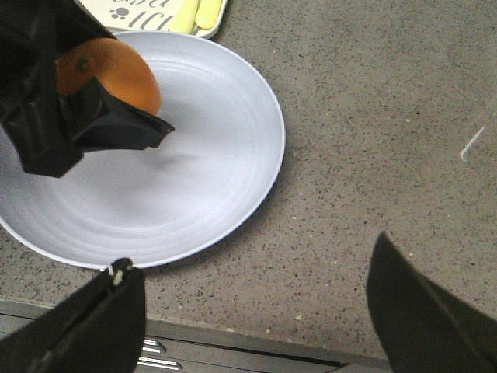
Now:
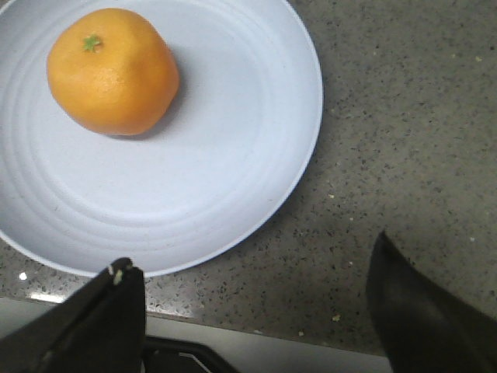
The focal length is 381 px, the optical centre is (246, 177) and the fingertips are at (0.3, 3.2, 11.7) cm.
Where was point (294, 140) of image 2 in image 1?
[263, 170]
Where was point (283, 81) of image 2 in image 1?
[255, 129]
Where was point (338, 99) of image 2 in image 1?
[299, 146]
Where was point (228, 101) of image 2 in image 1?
[210, 143]
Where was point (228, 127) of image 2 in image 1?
[209, 162]
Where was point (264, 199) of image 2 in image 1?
[238, 214]
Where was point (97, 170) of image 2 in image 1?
[95, 192]
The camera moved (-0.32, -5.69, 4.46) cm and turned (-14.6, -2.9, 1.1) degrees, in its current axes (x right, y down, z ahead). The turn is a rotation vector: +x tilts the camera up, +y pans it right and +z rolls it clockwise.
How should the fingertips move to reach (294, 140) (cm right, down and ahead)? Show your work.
Match in image 1: (263, 170)
Lens distortion: small
With the camera's turn undone = (263, 170) rotated by (14.6, 2.9, -1.1) degrees = (282, 69)
Disparity in y = 69 - 140 = -71 px
Pixels from centre = 69 - 177 = -108 px
Depth = (focal length × move down - pixels from centre × move ahead) / disparity = (381 × (-5.69) - (-108) × 4.46) / (-71) = (-2167.89 - (-481.68)) / (-71) = -1686.21 / (-71) = 23.7 cm
Right of the camera = (x - centre x) × depth / focal length = (294 - 246) × 23.7 / 381 = 3.0 cm
Down from the camera = (y - centre y) × depth / focal length = (140 - 177) × 23.7 / 381 = -2.3 cm
Offset = (right, down, depth) - fingertips = (3.0, -2.3, 23.7) - (0.3, 3.2, 11.7) = (2.7, -5.5, 12.0) cm
Between the fingers? no
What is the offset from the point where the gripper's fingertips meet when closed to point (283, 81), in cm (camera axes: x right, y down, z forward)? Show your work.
Match in image 1: (255, 129)
Lens distortion: small
With the camera's turn undone = (255, 129) rotated by (14.6, 2.9, -1.1) degrees = (274, 24)
Disparity in y = 24 - 81 = -57 px
Pixels from centre = 24 - 177 = -153 px
Depth = (focal length × move down - pixels from centre × move ahead) / disparity = (381 × (-5.69) - (-153) × 4.46) / (-57) = (-2167.89 - (-682.38)) / (-57) = -1485.51 / (-57) = 26.1 cm
Right of the camera = (x - centre x) × depth / focal length = (283 - 246) × 26.1 / 381 = 2.5 cm
Down from the camera = (y - centre y) × depth / focal length = (81 - 177) × 26.1 / 381 = -6.6 cm
Offset = (right, down, depth) - fingertips = (2.5, -6.6, 26.1) - (0.3, 3.2, 11.7) = (2.2, -9.8, 14.4) cm
Between the fingers? no
